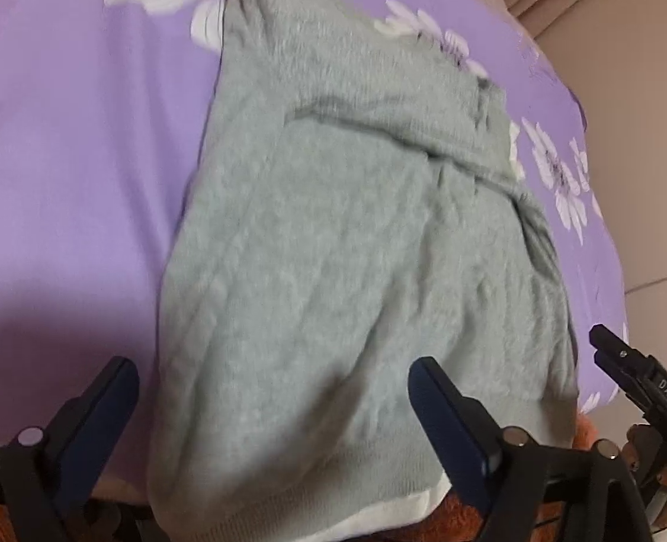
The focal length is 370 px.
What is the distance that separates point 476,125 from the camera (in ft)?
1.031

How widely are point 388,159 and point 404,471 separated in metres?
0.185

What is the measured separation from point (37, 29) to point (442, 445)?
0.872ft

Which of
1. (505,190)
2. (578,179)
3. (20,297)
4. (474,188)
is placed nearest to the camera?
(20,297)

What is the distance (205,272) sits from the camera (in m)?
0.128

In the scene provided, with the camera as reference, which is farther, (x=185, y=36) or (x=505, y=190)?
(x=505, y=190)

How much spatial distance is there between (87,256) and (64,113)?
73 mm

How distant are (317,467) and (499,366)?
13.2 centimetres

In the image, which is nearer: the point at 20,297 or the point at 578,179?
the point at 20,297

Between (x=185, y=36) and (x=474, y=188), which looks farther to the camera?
(x=474, y=188)

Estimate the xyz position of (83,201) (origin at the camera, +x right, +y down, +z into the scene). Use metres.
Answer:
(-0.096, -0.027, 0.114)

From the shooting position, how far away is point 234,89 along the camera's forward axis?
170 mm

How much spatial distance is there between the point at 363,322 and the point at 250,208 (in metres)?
0.072

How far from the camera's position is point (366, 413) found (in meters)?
0.151

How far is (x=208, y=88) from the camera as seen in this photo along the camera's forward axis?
6.66 inches

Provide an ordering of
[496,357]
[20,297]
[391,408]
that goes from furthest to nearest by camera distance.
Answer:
1. [496,357]
2. [391,408]
3. [20,297]

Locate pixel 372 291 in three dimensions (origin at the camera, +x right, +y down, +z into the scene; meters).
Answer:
(0.019, 0.010, 0.175)

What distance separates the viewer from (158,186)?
135mm

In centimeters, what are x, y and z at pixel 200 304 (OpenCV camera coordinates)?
(-4.7, 1.2, 12.3)

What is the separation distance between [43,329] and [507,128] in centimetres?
42.3

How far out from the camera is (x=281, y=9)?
0.640 ft

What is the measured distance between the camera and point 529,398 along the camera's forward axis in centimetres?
23.7

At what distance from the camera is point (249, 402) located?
0.121m
